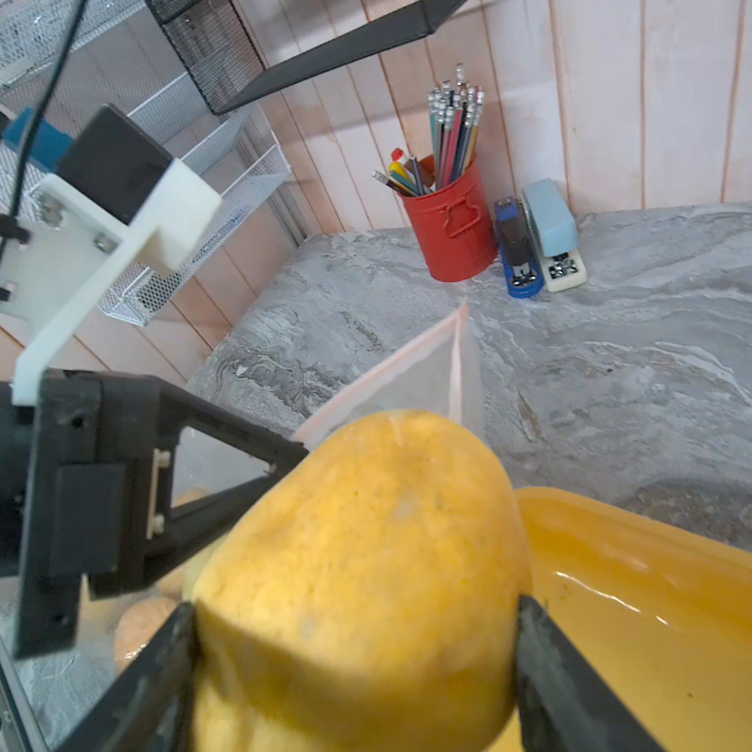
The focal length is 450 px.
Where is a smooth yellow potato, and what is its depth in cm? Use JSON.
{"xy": [358, 589], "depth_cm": 7.8}
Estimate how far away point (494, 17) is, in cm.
47.1
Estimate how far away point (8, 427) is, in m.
0.125
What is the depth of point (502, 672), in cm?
8.1
